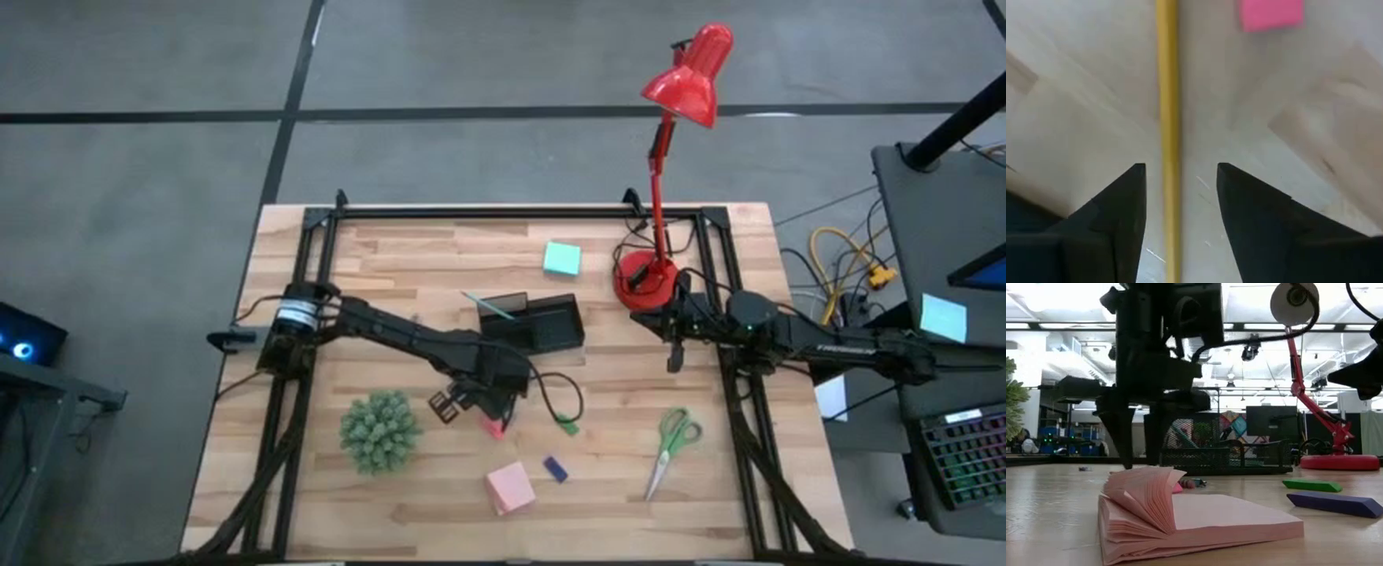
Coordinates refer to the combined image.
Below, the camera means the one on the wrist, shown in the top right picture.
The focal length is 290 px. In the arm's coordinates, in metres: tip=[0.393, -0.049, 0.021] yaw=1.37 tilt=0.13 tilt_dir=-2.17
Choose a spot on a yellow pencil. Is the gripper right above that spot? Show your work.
Yellow pencil: at (1167, 96)
Where the gripper would land: (1183, 164)
Offset right in the image ≈ -0.007 m
Offset up in the image ≈ 0.029 m
Image right, in the arm's axes = (cos(yaw), sin(yaw)) = (cos(1.37), sin(1.37)) = (0.199, 0.980)
Image up, in the arm's axes = (-sin(yaw), cos(yaw)) = (-0.980, 0.199)
Move = offset right × image right + offset up × image up = -0.007 × (0.199, 0.980) + 0.029 × (-0.980, 0.199) = (-0.030, -0.001) m
Target = tip + move = (0.393, -0.049) + (-0.030, -0.001) = (0.363, -0.050) m
Length of the move = √((-0.030)² + (-0.001)²) = 0.030 m
Lined up (within 0.02 m)? 0.030 ≥ 0.02, so no
